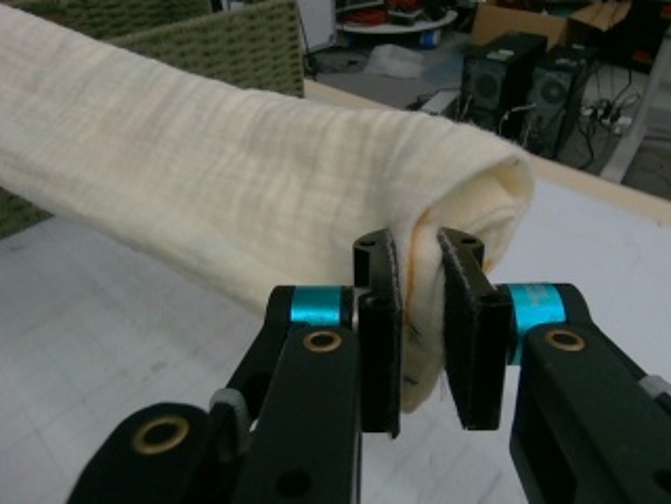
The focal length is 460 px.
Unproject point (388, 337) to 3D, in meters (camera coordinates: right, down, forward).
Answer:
(0.009, 0.014, 0.075)

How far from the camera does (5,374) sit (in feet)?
0.920

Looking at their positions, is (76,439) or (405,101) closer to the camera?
(76,439)

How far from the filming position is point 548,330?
0.067 metres

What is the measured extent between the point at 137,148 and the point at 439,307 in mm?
150

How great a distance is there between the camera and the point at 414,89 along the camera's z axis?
2312 mm

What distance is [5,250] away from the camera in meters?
0.374

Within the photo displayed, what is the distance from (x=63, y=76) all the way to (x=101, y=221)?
0.079 m

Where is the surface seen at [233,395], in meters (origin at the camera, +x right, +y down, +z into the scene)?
(-0.013, 0.019, 0.062)

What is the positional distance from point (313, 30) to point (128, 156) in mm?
2491

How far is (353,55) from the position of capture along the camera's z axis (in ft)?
8.921

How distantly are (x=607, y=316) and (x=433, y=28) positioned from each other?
2.821m

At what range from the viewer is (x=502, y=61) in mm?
1502

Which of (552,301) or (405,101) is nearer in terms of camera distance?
(552,301)

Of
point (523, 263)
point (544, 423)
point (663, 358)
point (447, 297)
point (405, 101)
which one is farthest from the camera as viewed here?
point (405, 101)

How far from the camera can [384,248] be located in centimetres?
9.4

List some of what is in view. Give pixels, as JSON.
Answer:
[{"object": "cloth", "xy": [183, 158]}]

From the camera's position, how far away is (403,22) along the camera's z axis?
2713 mm
